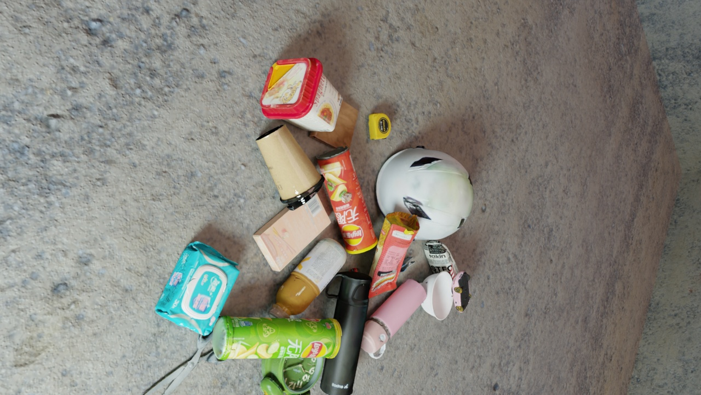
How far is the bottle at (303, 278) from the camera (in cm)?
96.4
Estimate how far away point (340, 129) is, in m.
1.029
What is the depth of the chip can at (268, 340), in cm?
87.2
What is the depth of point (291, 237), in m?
0.952
